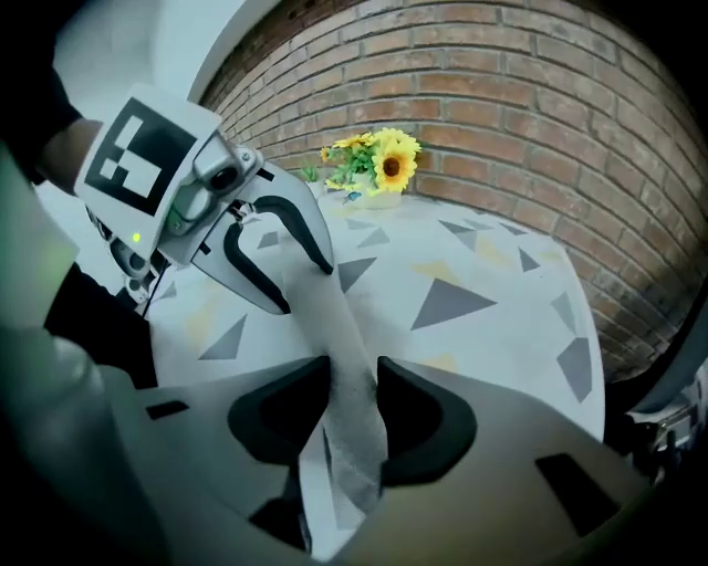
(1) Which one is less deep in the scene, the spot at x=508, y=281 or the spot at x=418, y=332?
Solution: the spot at x=418, y=332
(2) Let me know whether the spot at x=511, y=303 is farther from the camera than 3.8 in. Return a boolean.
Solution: true
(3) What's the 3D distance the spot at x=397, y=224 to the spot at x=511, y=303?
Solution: 8.9 in
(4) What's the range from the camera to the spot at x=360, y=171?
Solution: 11.1 in
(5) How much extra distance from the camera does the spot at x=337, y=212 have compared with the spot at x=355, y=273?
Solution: 5.8 in
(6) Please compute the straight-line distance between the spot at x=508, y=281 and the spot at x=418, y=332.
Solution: 6.2 in
